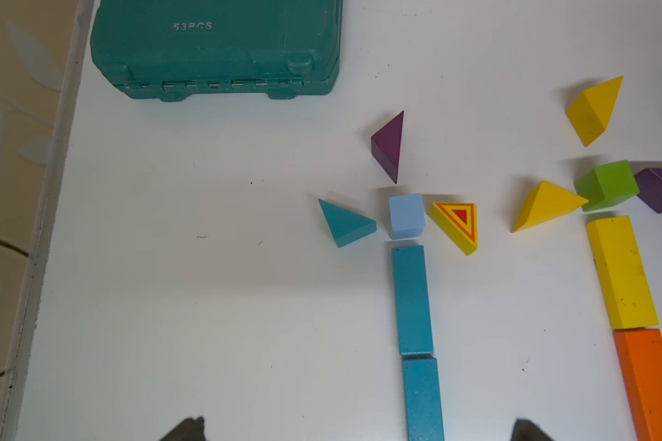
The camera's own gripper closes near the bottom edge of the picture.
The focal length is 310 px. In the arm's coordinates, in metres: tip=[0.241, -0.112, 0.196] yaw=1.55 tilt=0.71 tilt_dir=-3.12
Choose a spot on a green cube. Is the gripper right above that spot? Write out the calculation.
Green cube: pixel (606, 184)
Where the gripper would land: (365, 374)
Offset right in the image ≈ 0.209 m
Offset up in the image ≈ 0.149 m
Image right, in the arm's axes = (cos(yaw), sin(yaw)) = (cos(1.55), sin(1.55)) = (0.021, 1.000)
Image up, in the arm's axes = (-sin(yaw), cos(yaw)) = (-1.000, 0.021)
Move = offset right * image right + offset up * image up = 0.209 * (0.021, 1.000) + 0.149 * (-1.000, 0.021) = (-0.145, 0.212) m
Goal = tip + move = (0.241, -0.112) + (-0.145, 0.212) = (0.096, 0.100) m
Length of the move = sqrt((-0.145)^2 + 0.212^2) = 0.257 m
Lined up (within 0.02 m)? 0.257 >= 0.02, so no
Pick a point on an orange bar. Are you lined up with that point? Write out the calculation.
Orange bar: pixel (659, 421)
Where the gripper would land: (365, 374)
Offset right in the image ≈ 0.231 m
Offset up in the image ≈ -0.030 m
Image right, in the arm's axes = (cos(yaw), sin(yaw)) = (cos(1.55), sin(1.55)) = (0.021, 1.000)
Image up, in the arm's axes = (-sin(yaw), cos(yaw)) = (-1.000, 0.021)
Move = offset right * image right + offset up * image up = 0.231 * (0.021, 1.000) + (-0.030) * (-1.000, 0.021) = (0.035, 0.230) m
Goal = tip + move = (0.241, -0.112) + (0.035, 0.230) = (0.276, 0.118) m
Length of the move = sqrt(0.035^2 + 0.230^2) = 0.233 m
Lined up (within 0.02 m)? 0.233 >= 0.02, so no
